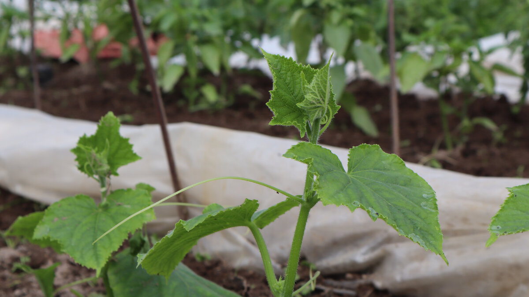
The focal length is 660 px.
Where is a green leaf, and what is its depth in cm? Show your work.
Position in the image: (375, 190)
Opposite edges: (294, 145), (442, 234)
Size in pixels = √((442 − 294)² + (234 − 145)²) = 173 px
Physical size ≈ 12.0 cm
Depth = focal length × physical size ÷ size in pixels = 660 × 12.0 ÷ 173 = 45.8 cm
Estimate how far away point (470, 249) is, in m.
0.679
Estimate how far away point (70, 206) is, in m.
0.595
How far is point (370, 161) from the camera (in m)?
0.488
